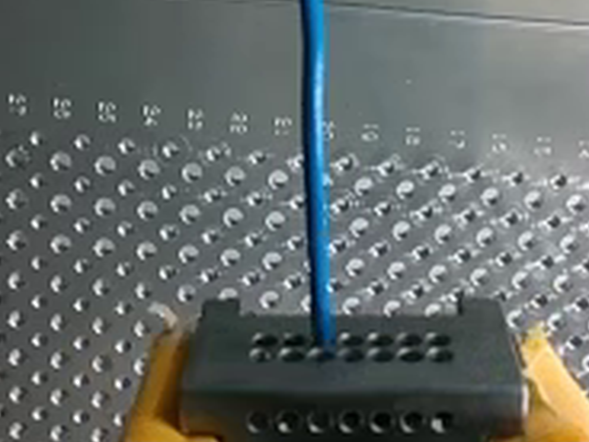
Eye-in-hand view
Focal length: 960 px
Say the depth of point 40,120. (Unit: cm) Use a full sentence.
From the lens, point 40,120 is about 44.3 centimeters away.
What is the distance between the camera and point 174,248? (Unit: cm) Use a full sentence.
The estimated depth of point 174,248 from the camera is 45.9 centimeters.
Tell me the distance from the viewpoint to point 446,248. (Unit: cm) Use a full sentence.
Point 446,248 sits 45.4 centimeters from the camera.
